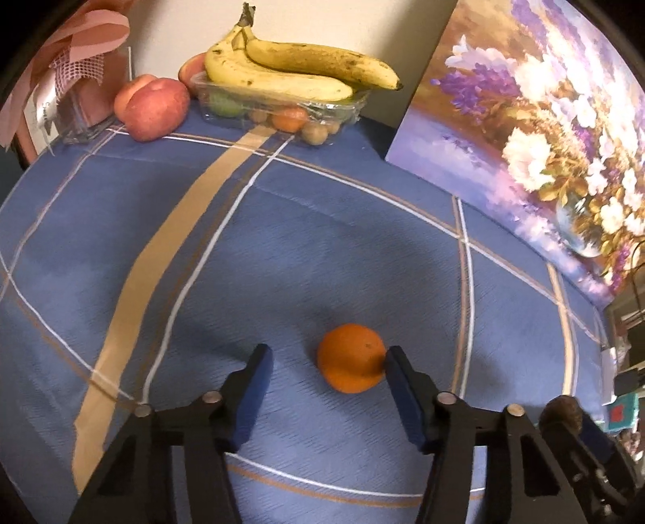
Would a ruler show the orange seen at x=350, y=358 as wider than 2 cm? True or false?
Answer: true
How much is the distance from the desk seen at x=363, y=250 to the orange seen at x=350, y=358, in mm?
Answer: ~87 mm
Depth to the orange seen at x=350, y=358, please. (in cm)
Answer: ~11.7 cm
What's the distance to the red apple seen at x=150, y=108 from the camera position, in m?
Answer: ~0.150 m
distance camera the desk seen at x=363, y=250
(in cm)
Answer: ~17.8 cm
